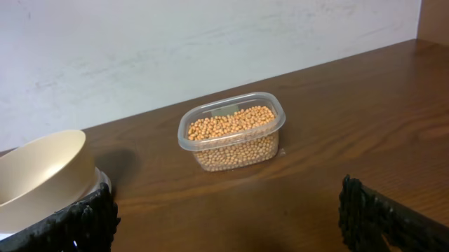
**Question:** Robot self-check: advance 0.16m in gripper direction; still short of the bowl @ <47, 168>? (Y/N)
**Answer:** Y.

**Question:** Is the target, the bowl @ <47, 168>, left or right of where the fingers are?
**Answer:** Left.

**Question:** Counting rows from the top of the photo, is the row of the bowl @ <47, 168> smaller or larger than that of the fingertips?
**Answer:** Smaller.

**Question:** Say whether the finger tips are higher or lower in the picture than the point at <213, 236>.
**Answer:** Higher.

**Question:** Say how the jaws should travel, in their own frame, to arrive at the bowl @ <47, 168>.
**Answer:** Left 0.300m, down 0.156m, forward 0.245m.

